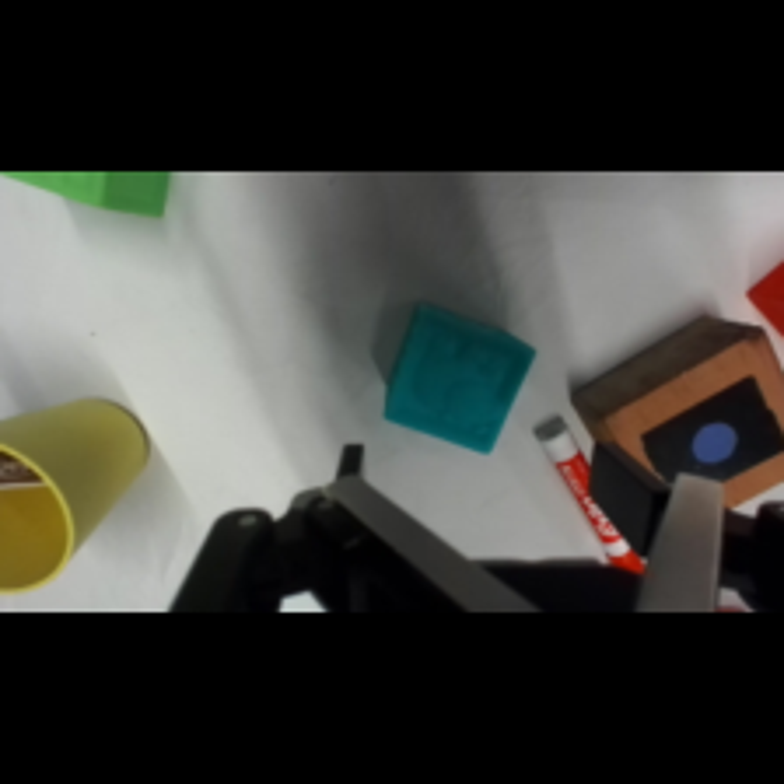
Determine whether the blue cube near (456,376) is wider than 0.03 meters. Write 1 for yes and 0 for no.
1
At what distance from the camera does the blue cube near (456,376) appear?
19.8 centimeters
